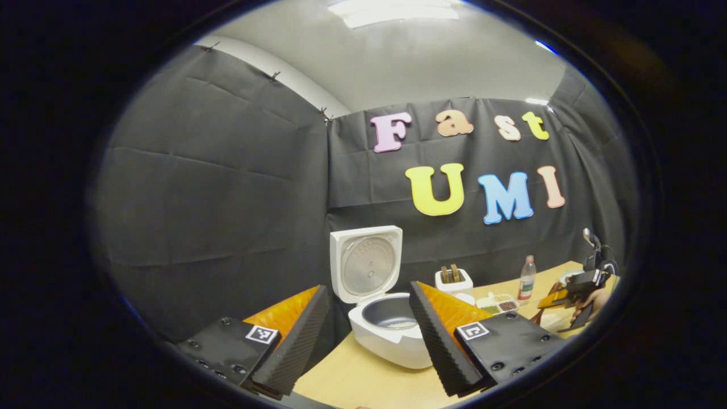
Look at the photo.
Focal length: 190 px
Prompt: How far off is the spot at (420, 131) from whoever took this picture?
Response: Approximately 1.087 metres

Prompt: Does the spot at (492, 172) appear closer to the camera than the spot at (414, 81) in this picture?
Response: Yes

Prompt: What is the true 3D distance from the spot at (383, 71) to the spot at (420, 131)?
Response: Approximately 1.814 metres

